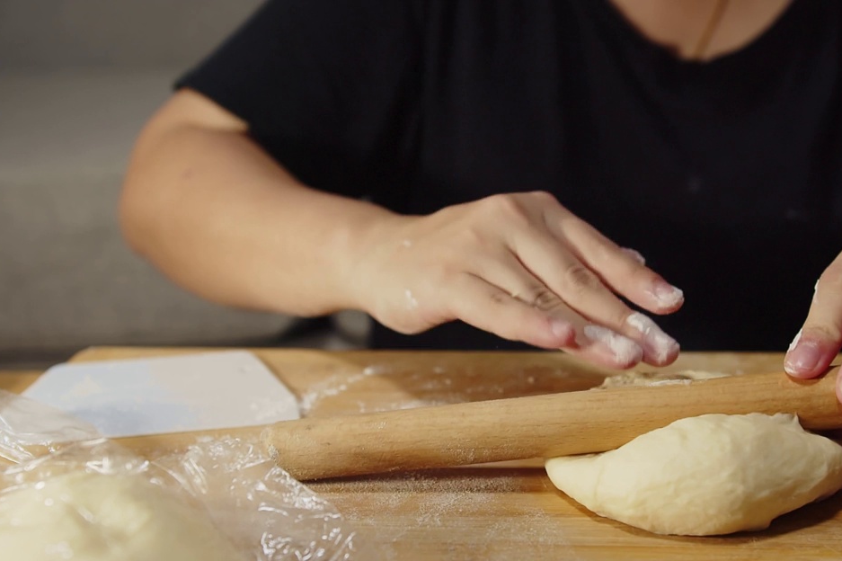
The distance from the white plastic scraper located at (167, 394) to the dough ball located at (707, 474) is 27.7 cm.
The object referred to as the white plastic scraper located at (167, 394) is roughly 13.7 cm long.
